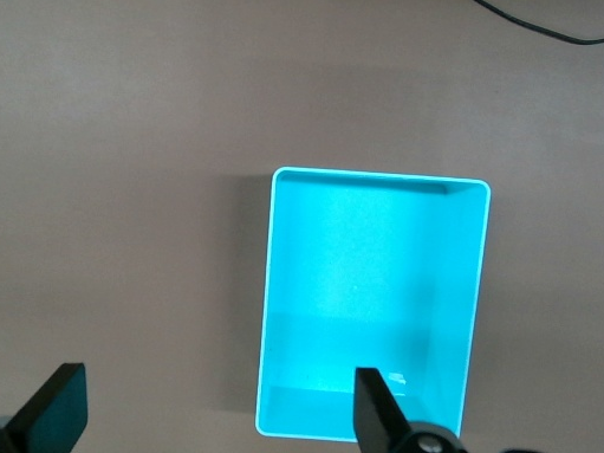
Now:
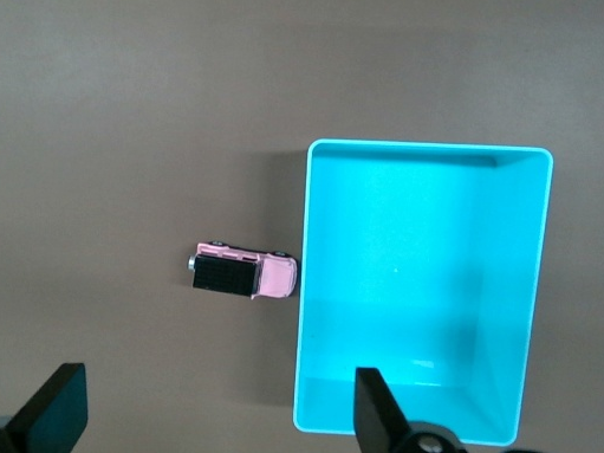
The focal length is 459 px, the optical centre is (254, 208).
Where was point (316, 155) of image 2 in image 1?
[281, 180]
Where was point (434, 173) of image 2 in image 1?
[391, 197]
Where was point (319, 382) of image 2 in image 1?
[282, 390]
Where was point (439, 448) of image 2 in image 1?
on the gripper
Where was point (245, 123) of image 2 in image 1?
[219, 146]
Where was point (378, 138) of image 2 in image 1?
[342, 165]
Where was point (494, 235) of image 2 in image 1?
[443, 256]
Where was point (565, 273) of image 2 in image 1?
[504, 291]
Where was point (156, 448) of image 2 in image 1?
out of view
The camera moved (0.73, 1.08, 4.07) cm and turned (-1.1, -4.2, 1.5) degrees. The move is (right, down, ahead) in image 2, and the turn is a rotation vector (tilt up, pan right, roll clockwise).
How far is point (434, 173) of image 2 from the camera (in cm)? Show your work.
Same point in image 1: (391, 197)
Lens distortion: small
Corrected for the turn = (391, 197) rotated by (1.1, 4.2, -1.5) degrees = (428, 184)
Parallax in y = 184 - 173 = 11 px
Pixels from centre = 184 - 208 = -24 px
Depth = (focal length × move down - pixels from centre × move ahead) / parallax = (459 × 1.08 - (-24) × 4.07) / 11 = (495.72 - (-97.68)) / 11 = 593.4 / 11 = 53.9 cm
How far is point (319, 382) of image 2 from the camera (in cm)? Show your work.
Same point in image 1: (282, 390)
Lens distortion: small
Corrected for the turn = (282, 390) rotated by (1.1, 4.2, -1.5) degrees = (320, 380)
Parallax in y = 380 - 382 = -2 px, too small to triangulate
Depth by eye ≈ 58.8 cm
